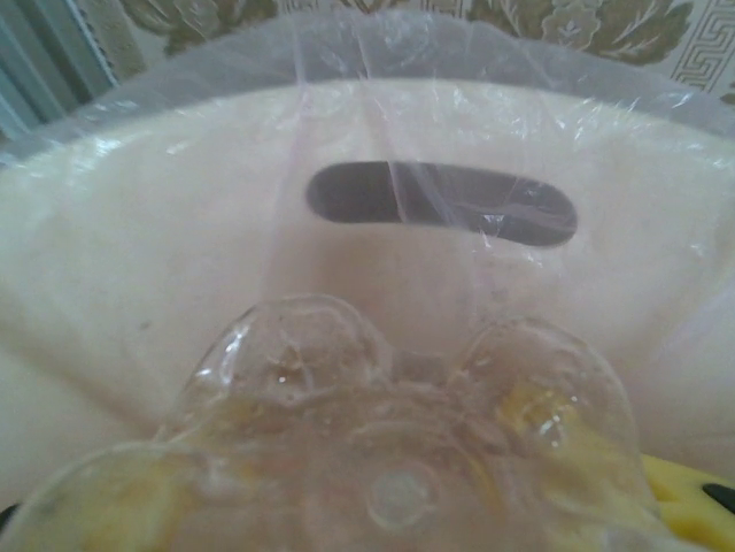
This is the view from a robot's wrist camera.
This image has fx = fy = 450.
Question: Okay, pixel (438, 215) versus pixel (36, 96): which one's closer to the camera?
A: pixel (438, 215)
B: pixel (36, 96)
Answer: A

Question: Out of pixel (548, 232) and pixel (632, 490), which is closer in?
A: pixel (548, 232)
B: pixel (632, 490)
Answer: B

Question: What is the depth value of pixel (386, 38)?
A: 122 mm
B: 30 mm
C: 60 mm
D: 247 mm
Answer: A

Question: Determine whether pixel (354, 254) is positioned at a distance of less than 400 mm from the camera.
A: Yes
B: No
Answer: A

Question: Tell me how far it is between pixel (386, 38) and pixel (354, 254).
A: 77 mm
B: 46 mm
Answer: A

Question: What distance separates pixel (221, 255) from the camera?
A: 157 mm
B: 111 mm
Answer: A

